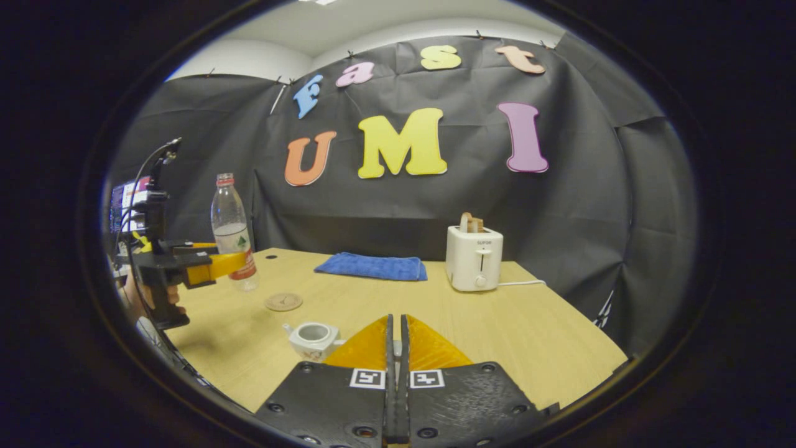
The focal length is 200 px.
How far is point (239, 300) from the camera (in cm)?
39.1
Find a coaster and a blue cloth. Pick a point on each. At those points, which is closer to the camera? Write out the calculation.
Coaster: at (283, 302), depth ≈ 41.2 cm
Blue cloth: at (390, 268), depth ≈ 66.4 cm
Compare the depths: 41.2 < 66.4
Answer: coaster
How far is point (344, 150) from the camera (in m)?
0.849
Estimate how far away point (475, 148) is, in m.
0.613
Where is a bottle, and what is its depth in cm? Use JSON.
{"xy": [227, 215], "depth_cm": 23.0}
